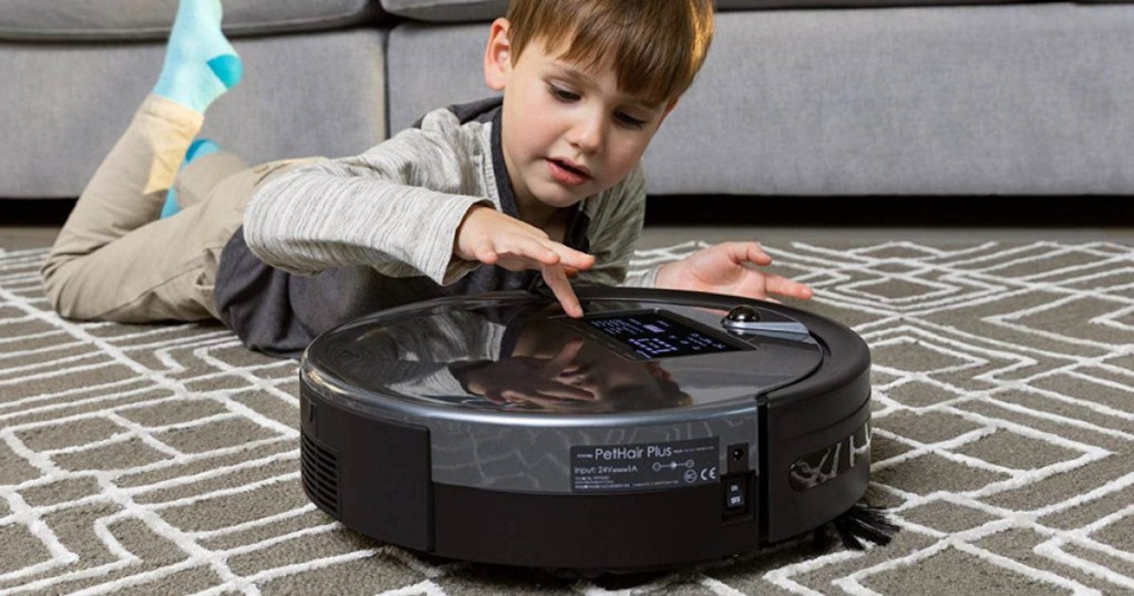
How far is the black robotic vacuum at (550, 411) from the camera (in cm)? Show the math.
Edges: (299, 429), (871, 429)
Actual size ≈ 31.9 cm
Apparent size = 871 - 299 = 572 px
Focal length ≈ 2310 px
Depth = focal length * actual size / apparent size = 2310 * 31.9 / 572 = 128.8 cm
